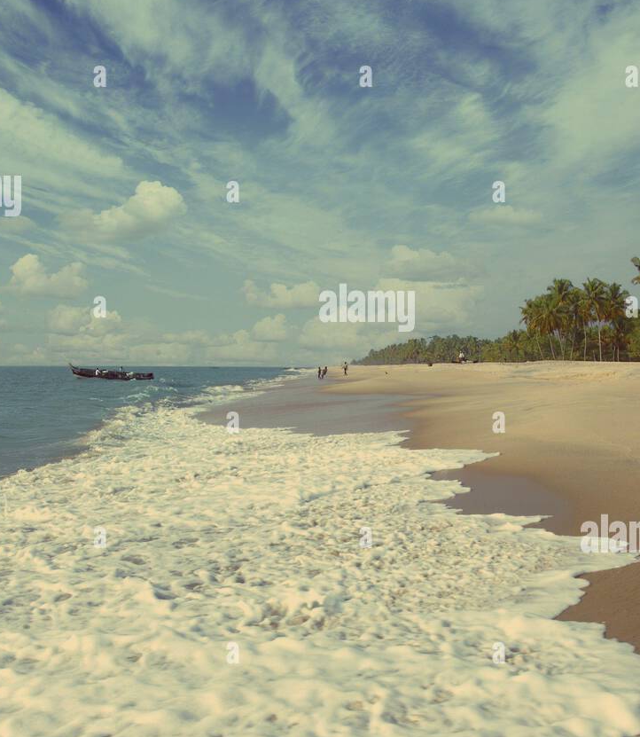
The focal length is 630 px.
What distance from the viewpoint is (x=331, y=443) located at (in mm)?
23404

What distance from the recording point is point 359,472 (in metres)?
16.9

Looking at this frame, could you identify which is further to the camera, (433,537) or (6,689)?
(433,537)

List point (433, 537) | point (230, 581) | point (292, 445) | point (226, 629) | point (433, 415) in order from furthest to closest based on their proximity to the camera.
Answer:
point (433, 415) > point (292, 445) > point (433, 537) > point (230, 581) > point (226, 629)

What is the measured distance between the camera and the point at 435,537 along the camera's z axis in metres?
10.7

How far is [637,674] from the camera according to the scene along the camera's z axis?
5720 millimetres

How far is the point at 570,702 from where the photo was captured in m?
5.31

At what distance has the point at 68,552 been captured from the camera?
1083cm

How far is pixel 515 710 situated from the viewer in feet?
17.2

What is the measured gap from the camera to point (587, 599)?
7.67 meters

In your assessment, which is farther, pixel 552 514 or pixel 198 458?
pixel 198 458

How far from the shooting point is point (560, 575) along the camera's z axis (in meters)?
8.57

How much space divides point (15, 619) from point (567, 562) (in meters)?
7.43

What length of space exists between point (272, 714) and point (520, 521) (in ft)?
23.7

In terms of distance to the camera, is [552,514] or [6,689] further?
[552,514]

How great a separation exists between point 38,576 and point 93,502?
5.12m

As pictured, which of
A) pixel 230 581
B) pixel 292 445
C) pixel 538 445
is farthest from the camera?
pixel 292 445

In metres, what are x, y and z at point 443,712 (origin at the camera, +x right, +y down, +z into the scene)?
(1.06, 2.92, 5.30)

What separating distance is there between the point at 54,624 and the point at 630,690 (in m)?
6.33

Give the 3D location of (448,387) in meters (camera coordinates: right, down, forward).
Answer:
(13.53, 2.06, 64.10)

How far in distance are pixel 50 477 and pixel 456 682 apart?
15.6 meters

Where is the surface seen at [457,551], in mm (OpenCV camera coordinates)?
(2217, 2922, 9890)

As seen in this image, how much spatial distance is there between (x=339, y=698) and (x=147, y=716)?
1.65m
